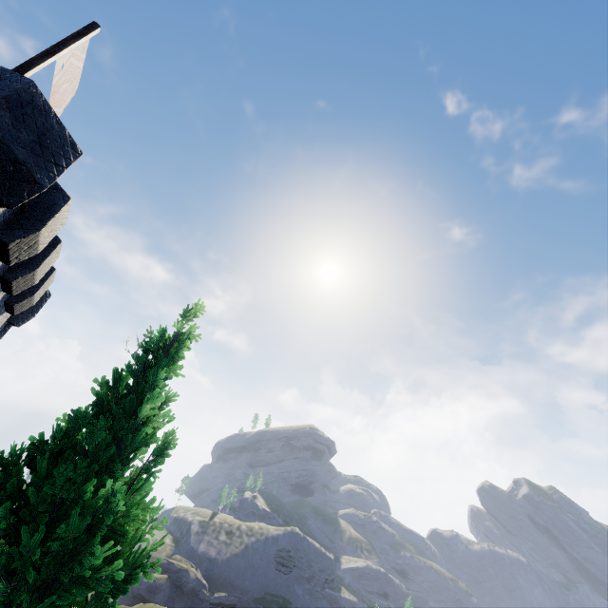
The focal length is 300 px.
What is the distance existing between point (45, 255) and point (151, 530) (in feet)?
29.7

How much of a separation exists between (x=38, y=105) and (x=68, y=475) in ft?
20.4

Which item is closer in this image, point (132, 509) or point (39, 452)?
point (39, 452)

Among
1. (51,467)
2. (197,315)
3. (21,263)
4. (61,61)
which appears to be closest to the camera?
(51,467)

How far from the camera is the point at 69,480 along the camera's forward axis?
300 centimetres

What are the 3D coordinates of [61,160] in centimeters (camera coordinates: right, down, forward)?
(-470, -279, 588)

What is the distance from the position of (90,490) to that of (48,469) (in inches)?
23.1

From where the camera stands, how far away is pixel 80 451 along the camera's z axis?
312 cm

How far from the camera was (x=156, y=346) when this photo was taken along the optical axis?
421 centimetres

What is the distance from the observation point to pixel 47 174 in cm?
568

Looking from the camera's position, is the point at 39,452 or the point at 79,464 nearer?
the point at 79,464

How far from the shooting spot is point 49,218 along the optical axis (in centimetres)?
718

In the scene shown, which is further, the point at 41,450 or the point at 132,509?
the point at 132,509

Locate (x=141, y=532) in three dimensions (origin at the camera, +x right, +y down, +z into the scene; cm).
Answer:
(-195, 273, 364)

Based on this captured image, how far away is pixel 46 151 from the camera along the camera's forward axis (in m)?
5.59

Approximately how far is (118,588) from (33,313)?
45.5ft

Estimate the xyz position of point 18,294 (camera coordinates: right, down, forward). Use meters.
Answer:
(-9.66, -0.31, 10.29)

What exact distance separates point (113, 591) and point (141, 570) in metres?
0.27

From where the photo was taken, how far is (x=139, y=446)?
3.65 meters

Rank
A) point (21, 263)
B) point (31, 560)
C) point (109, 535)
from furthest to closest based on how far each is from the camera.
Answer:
point (21, 263) > point (109, 535) > point (31, 560)

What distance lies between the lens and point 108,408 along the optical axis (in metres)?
3.82

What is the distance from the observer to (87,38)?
7.96 meters

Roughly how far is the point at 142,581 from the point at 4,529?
10396cm
